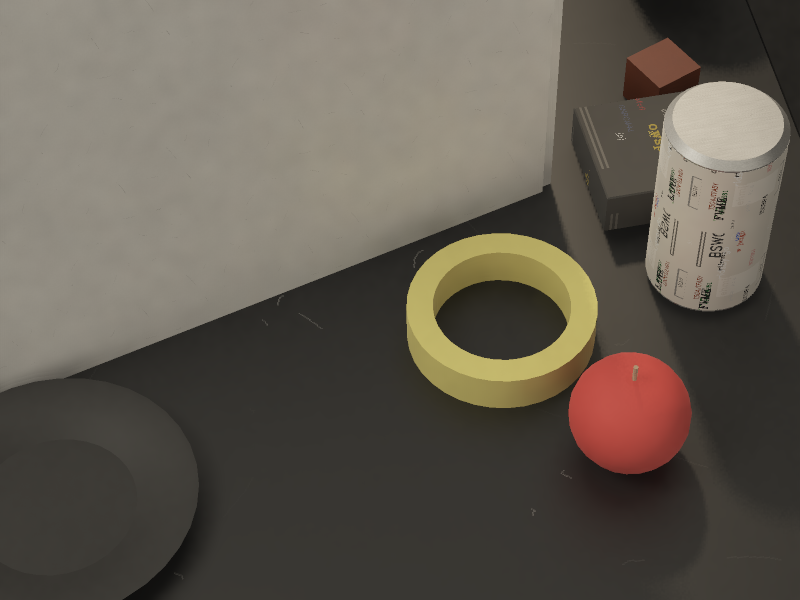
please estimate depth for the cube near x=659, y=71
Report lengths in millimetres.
1150 mm.

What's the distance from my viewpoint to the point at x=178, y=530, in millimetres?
969 mm.

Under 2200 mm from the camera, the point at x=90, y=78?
Yes.

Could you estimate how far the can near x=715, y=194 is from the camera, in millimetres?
994 mm.

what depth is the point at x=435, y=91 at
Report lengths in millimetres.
1023 mm.

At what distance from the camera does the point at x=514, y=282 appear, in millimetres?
1088 mm.

